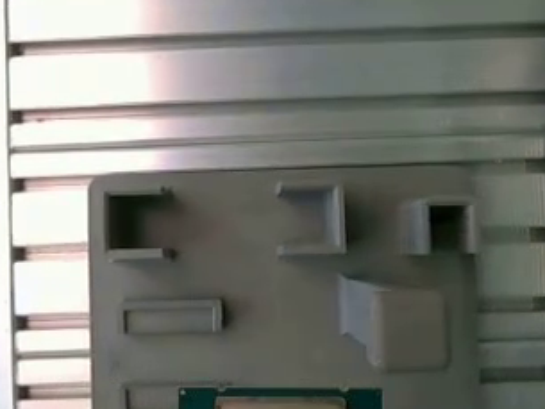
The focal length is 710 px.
Q1. the depth at the spot at [97, 18], in m? Leave out the unit.
A1. 0.412

Q2. Estimate, in the real 3D scene, the distance from the spot at [115, 102] to the spot at [311, 145]. (in m) Leave out the unit.
A2. 0.117

Q3. Report the depth value at the spot at [150, 134]. (in m) Leave out the unit.
A3. 0.410

Q4. The spot at [386, 340] and the spot at [115, 102]: how much farther off is the second one, in m? Leave out the unit.
A4. 0.148

Q5. Tell me how far it is between the spot at [386, 340] and the spot at [461, 40]. (in m) Leave out the unit.
A5. 0.225

Q6. The spot at [461, 40] — depth, in m? Leave out the unit.
A6. 0.419

